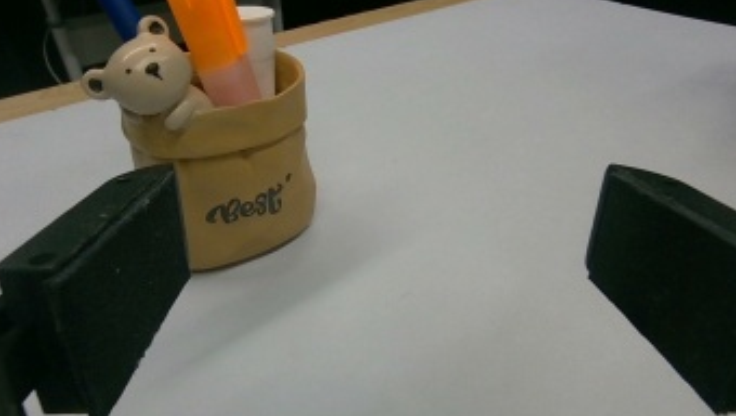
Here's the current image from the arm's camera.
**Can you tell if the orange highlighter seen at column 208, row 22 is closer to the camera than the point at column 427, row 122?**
Yes

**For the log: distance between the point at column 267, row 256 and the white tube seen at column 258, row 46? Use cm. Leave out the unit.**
9.4

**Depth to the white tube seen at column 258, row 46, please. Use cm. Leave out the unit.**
19.5

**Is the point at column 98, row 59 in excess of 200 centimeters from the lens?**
No

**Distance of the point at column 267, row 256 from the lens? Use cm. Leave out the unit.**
22.2

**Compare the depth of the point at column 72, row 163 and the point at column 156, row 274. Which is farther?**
point at column 72, row 163

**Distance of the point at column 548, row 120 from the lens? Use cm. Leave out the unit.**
33.3

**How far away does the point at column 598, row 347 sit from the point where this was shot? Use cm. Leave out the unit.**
18.4

